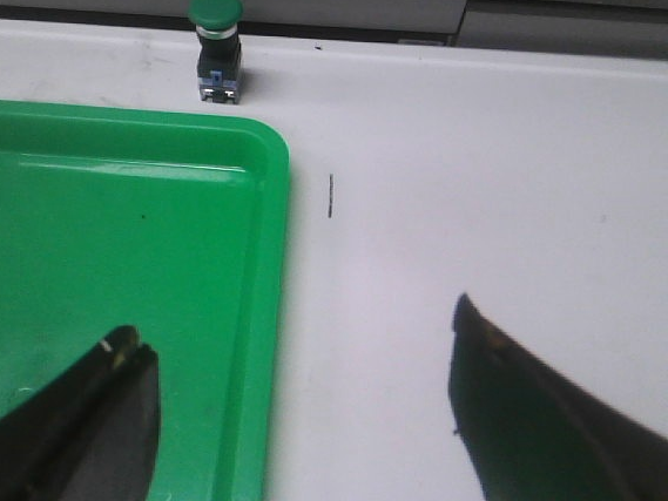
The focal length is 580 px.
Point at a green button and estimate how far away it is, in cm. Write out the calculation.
Position in the image: (215, 11)
Opposite edges: (189, 10), (242, 10)
Size in pixels = 242 - 189 = 53 px
True size ≈ 3.6 cm
Depth = focal length * true size / size in pixels = 580 * 3.6 / 53 = 39.4 cm
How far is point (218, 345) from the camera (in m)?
0.329
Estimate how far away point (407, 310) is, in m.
0.350
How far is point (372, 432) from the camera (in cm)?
30.7
